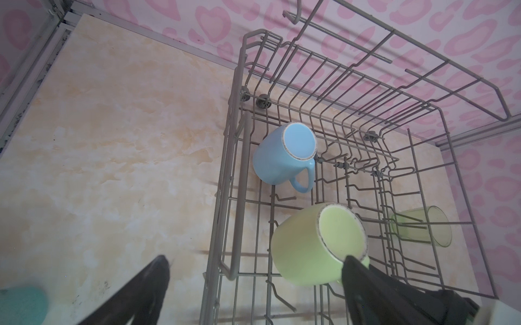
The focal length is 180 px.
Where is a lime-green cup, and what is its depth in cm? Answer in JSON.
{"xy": [321, 235], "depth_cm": 17.6}
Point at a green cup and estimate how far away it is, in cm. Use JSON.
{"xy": [413, 231], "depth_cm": 42.5}
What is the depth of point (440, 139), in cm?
69.9
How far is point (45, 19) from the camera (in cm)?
35.1
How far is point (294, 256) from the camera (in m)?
0.198
